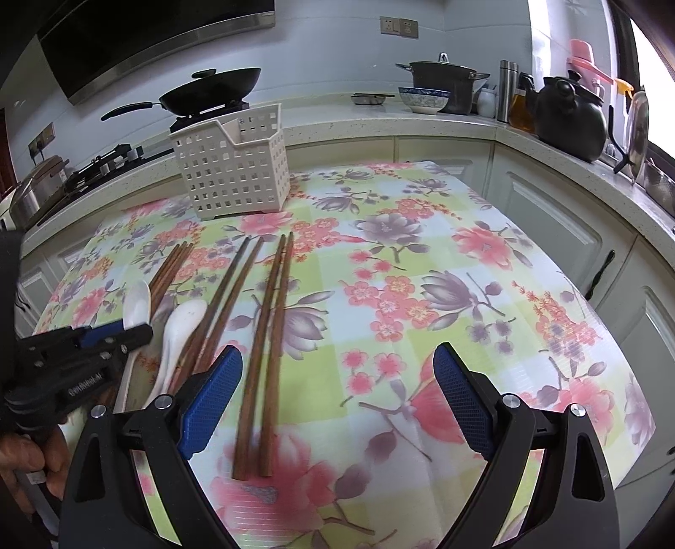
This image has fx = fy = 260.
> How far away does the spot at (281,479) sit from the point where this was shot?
0.119 m
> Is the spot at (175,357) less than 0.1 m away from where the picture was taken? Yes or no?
No
